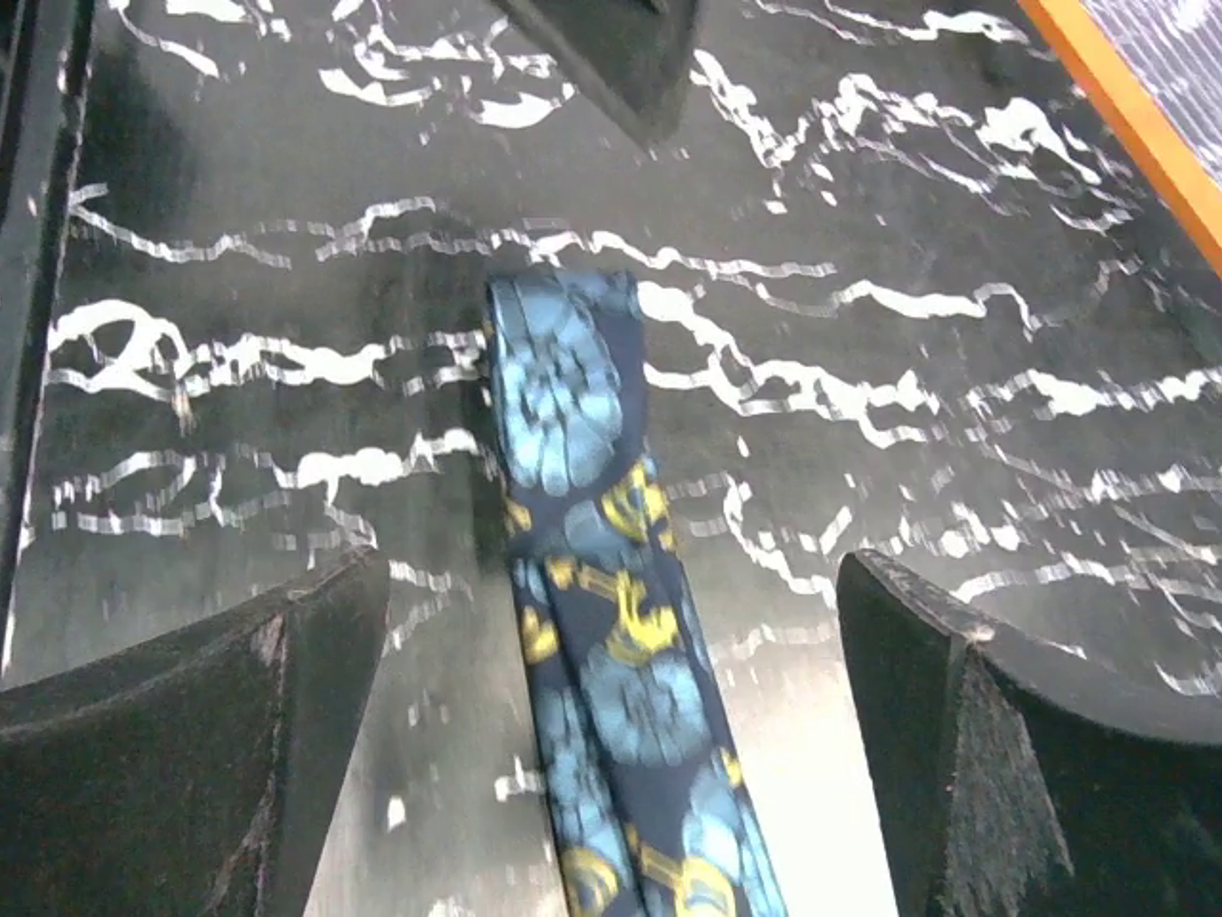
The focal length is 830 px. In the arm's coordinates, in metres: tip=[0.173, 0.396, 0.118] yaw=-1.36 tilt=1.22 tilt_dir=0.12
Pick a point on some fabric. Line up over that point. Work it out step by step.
Fabric: pixel (659, 839)
Going straight down, the gripper lands at: (543, 638)
Gap right in the image ≈ 0.031 m
Gap up in the image ≈ -0.054 m
Image right, in the arm's axes = (cos(yaw), sin(yaw)) = (cos(-1.36), sin(-1.36)) = (0.209, -0.978)
Image up, in the arm's axes = (-sin(yaw), cos(yaw)) = (0.978, 0.209)
Move = gap right * image right + gap up * image up = 0.031 * (0.209, -0.978) + (-0.054) * (0.978, 0.209) = (-0.046, -0.042) m
Goal = tip + move = (0.173, 0.396) + (-0.046, -0.042) = (0.127, 0.354) m
Length of the move = sqrt((-0.046)^2 + (-0.042)^2) = 0.062 m
Lined up before moving (within 0.02 m)? 0.062 >= 0.02, so no
